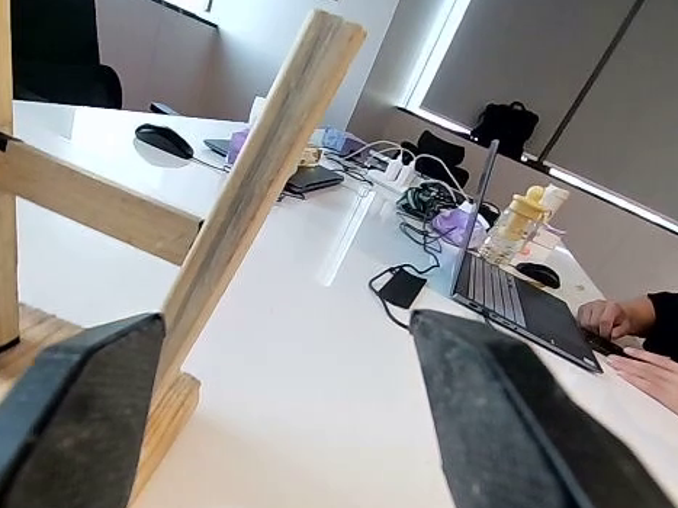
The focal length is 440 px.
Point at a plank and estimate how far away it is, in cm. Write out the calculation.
Location: (121, 214)
Edges: (83, 224), (102, 179)
Size in the image = sqrt((102 - 83)^2 + (224 - 179)^2) = 49 px
Physical size ≈ 2.1 cm
Depth = focal length * physical size / size in the image = 440 * 2.1 / 49 = 18.9 cm
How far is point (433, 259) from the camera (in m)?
0.751
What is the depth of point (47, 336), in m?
0.259
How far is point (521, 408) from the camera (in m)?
0.060
